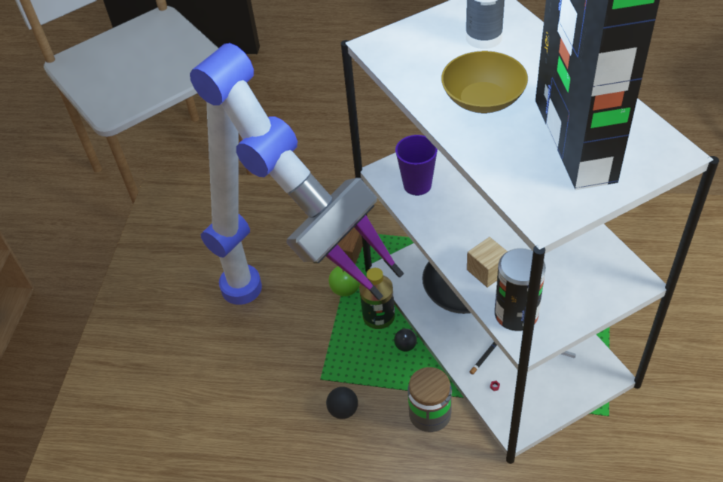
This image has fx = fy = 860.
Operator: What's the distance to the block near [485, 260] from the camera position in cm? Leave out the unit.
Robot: 131
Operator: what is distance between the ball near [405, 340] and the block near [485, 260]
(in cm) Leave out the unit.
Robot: 33
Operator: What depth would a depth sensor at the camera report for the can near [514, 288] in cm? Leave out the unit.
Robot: 120
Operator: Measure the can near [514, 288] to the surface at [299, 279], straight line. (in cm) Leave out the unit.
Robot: 64
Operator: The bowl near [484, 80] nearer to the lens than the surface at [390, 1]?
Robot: yes
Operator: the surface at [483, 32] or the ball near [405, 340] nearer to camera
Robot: surface at [483, 32]
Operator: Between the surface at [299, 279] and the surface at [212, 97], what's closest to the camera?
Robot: surface at [212, 97]
